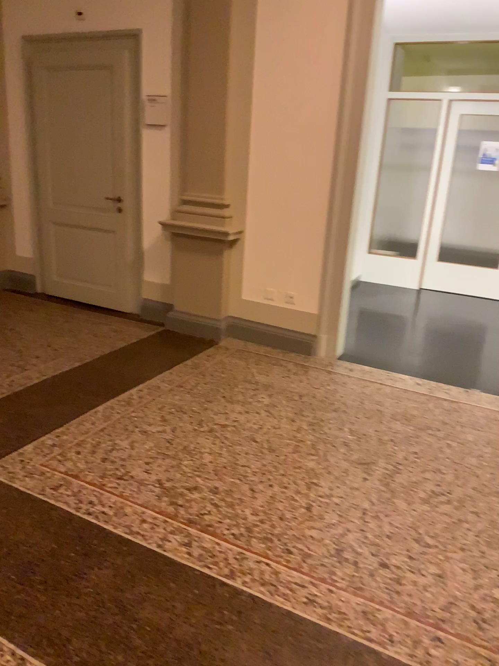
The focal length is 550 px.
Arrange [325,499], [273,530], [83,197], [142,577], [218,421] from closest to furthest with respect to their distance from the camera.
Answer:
[142,577]
[273,530]
[325,499]
[218,421]
[83,197]

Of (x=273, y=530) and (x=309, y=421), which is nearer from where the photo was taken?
(x=273, y=530)

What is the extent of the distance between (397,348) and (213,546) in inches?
109

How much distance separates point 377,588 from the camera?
1.96 meters

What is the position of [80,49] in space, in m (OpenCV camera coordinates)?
(-1.35, -2.22, 4.46)

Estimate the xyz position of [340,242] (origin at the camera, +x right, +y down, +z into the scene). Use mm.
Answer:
(659, -599, 3965)

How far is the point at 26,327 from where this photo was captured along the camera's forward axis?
4402mm

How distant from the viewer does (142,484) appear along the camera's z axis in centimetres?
246

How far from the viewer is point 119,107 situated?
447 centimetres

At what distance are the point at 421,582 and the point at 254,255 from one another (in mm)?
2771

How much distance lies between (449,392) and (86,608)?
106 inches

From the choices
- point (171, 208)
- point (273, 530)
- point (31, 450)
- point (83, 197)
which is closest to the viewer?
point (273, 530)

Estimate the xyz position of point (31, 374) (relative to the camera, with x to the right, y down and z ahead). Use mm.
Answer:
(-1383, 311, 3521)

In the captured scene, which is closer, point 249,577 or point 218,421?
point 249,577

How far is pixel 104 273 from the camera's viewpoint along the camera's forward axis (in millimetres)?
4938

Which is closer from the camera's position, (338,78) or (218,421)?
(218,421)

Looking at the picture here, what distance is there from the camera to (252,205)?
4180 mm

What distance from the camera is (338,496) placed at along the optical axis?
246cm

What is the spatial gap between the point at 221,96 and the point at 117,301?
1958 mm

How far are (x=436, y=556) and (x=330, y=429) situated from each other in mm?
1037

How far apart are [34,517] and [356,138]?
2999 mm

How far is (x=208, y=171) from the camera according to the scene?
4207 mm

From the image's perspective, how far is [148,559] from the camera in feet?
6.63
